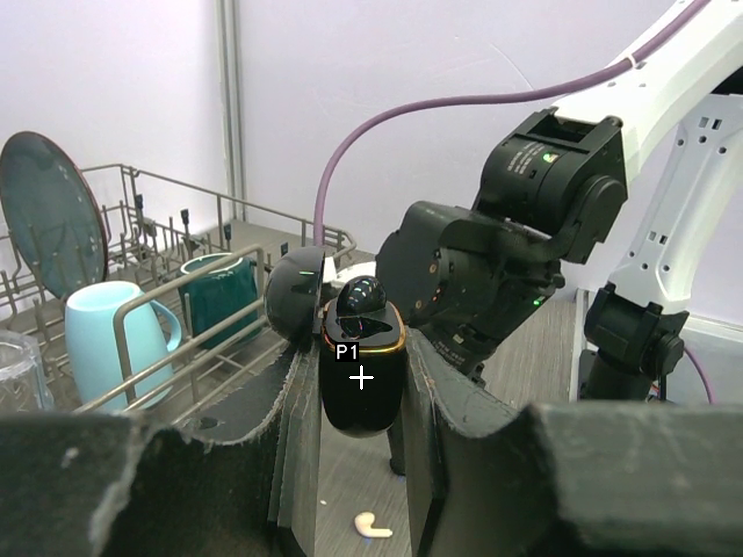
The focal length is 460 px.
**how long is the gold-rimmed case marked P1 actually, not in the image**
0.042 m

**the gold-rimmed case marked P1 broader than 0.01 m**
yes

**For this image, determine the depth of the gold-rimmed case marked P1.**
0.109 m

